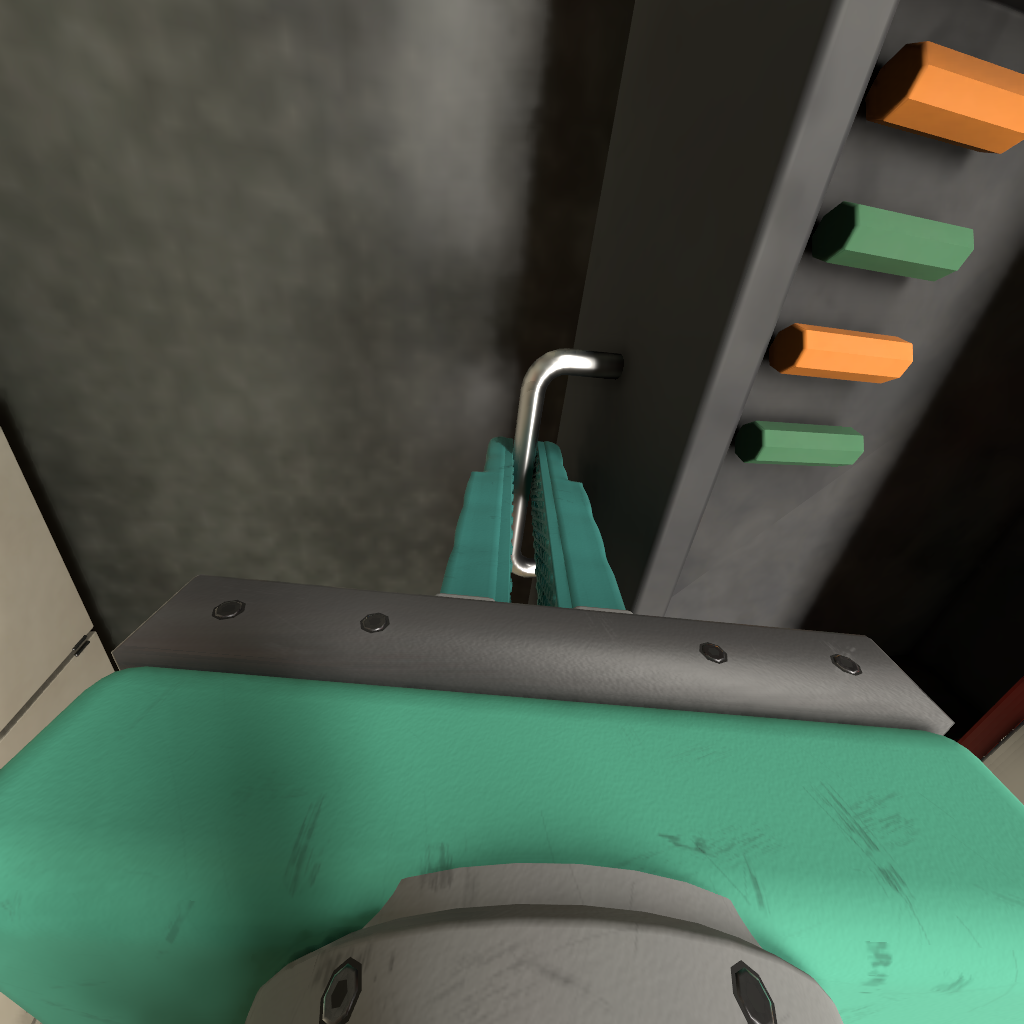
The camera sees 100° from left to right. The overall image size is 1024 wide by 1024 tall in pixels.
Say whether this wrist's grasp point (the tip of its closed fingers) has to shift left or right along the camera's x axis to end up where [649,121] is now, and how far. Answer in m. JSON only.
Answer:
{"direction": "right", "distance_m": 0.044}

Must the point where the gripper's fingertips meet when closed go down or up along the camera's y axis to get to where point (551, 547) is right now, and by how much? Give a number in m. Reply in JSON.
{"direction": "down", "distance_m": 0.034}

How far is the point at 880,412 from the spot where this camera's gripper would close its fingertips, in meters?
0.233

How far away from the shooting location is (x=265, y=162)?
688 mm

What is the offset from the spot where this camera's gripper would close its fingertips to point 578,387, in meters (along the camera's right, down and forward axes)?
(0.028, -0.038, 0.006)

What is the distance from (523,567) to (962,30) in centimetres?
28.9

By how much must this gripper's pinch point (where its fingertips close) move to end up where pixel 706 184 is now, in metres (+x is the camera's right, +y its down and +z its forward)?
(0.051, -0.069, -0.086)

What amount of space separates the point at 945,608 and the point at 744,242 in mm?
462

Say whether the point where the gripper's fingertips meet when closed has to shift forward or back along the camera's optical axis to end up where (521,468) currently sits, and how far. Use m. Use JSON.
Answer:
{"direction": "back", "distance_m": 0.026}

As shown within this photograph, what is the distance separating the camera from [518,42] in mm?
678

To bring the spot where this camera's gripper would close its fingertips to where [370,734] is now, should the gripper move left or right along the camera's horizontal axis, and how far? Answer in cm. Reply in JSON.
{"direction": "left", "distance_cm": 2.3}

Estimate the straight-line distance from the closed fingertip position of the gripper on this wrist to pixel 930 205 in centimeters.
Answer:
23.5

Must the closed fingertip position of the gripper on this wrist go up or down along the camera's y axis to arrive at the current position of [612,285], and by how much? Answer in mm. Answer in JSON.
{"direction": "up", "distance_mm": 71}

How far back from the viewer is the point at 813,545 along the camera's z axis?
311 millimetres

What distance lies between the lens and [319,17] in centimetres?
62.3

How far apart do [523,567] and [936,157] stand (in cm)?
27.0

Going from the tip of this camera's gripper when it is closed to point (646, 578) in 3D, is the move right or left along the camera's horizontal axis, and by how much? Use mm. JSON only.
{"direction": "right", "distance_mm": 44}

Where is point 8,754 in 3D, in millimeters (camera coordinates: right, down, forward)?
(-862, 415, 729)

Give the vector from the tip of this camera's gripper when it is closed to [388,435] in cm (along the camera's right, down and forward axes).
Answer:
(-27.9, -14.6, 73.7)

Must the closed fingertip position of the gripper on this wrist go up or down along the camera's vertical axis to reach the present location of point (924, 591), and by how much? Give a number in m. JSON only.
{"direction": "down", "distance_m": 0.093}
